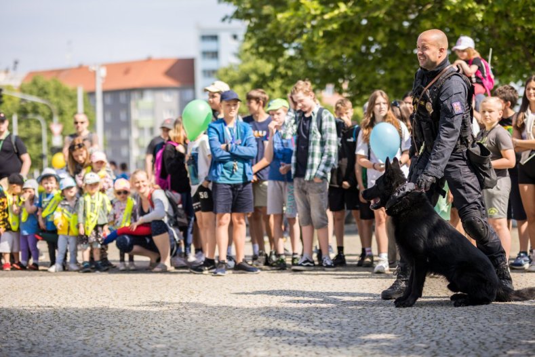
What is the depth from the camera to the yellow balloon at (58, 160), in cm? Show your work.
Edges: (58, 152), (58, 169)
Real size across the view ≈ 37.1 cm
Apparent size = 169 - 152 = 17 px
Focal length ≈ 810 px
Depth = focal length × real size / apparent size = 810 × 37.1 / 17 = 1767.7 cm
